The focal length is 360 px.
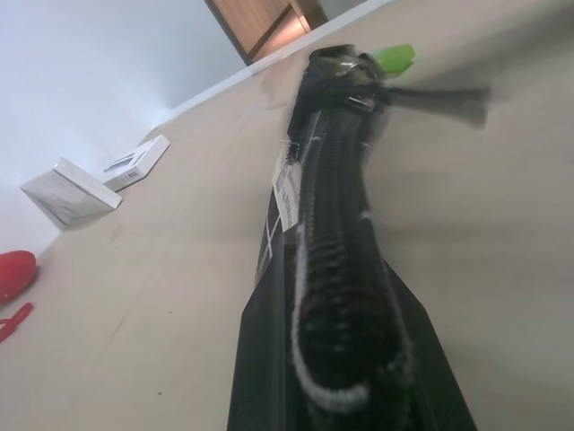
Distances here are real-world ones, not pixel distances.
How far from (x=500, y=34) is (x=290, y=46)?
46.1 cm

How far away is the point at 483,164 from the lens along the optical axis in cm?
18.9

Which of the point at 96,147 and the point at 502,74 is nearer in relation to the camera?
the point at 502,74

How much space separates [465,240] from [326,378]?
0.132m

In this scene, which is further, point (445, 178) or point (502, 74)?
point (502, 74)

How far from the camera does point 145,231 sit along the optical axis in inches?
15.43

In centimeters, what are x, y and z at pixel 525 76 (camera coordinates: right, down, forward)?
(15.3, -8.9, 22.2)

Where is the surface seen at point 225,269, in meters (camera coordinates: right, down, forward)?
(-0.043, 0.039, 0.255)

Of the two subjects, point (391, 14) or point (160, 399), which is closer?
point (160, 399)

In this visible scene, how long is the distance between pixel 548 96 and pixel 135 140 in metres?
0.759

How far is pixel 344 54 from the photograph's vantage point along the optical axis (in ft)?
0.467

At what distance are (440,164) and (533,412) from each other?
137 mm

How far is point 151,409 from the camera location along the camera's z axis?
0.196m

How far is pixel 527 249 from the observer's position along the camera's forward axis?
144 mm

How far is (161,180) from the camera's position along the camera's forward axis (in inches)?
19.67

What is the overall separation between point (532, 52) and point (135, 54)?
83.0cm

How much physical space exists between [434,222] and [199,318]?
15.6 centimetres

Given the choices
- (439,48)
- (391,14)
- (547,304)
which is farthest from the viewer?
(391,14)

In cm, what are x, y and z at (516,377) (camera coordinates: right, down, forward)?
(7.7, 5.4, 11.6)

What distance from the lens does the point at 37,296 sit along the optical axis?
0.435m

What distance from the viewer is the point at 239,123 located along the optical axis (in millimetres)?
489

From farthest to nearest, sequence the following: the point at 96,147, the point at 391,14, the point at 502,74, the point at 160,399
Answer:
the point at 96,147 > the point at 391,14 > the point at 502,74 > the point at 160,399

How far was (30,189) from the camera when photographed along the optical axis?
1.853 ft
